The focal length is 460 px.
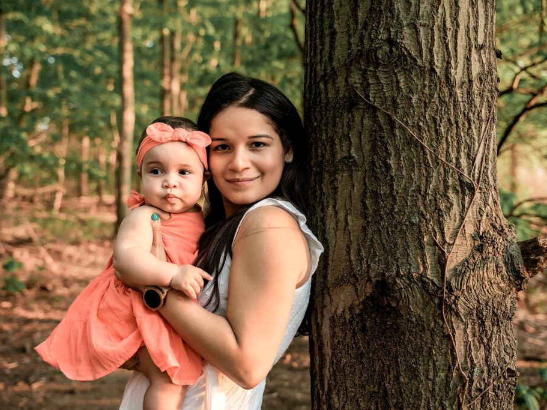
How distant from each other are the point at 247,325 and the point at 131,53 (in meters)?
8.67

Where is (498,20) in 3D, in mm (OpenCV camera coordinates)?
(2268, -1857, 4604)

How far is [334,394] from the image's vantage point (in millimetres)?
1578

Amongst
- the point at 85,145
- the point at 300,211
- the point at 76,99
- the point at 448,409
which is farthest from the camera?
the point at 85,145

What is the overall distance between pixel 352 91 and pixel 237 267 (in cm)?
72

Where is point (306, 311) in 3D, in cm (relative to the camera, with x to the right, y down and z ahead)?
(13, 42, 178)

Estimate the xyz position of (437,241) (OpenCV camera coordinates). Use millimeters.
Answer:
(516, 115, 1437)

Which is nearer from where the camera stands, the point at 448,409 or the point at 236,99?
the point at 448,409

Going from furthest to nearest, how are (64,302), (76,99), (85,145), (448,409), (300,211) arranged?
1. (85,145)
2. (76,99)
3. (64,302)
4. (300,211)
5. (448,409)

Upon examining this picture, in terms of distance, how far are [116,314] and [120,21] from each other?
27.4 ft

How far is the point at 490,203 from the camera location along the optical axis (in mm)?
1503

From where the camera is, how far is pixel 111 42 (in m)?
14.3

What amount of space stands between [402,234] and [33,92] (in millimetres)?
8910

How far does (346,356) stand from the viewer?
1.55 meters

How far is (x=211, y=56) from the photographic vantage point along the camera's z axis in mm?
14434

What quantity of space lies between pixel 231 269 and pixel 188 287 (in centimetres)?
15

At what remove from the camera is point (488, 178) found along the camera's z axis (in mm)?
1508

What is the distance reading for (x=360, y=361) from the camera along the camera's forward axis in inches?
59.7

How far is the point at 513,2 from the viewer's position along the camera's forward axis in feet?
14.6

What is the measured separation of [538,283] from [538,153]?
1.79 meters

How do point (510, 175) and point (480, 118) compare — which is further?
point (510, 175)

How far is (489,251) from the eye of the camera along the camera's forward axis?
1467 mm

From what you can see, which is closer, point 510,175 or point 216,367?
point 216,367
